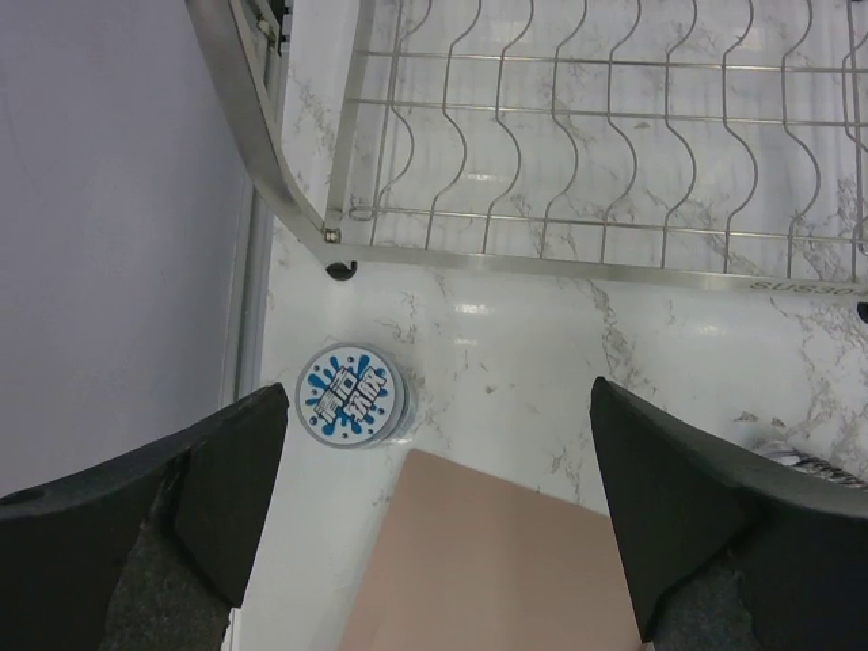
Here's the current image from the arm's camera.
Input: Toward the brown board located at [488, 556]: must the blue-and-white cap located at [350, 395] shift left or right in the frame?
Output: Right
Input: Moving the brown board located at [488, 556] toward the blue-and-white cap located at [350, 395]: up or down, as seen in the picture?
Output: Up
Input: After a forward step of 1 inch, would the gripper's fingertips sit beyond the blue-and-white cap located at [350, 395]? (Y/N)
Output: N
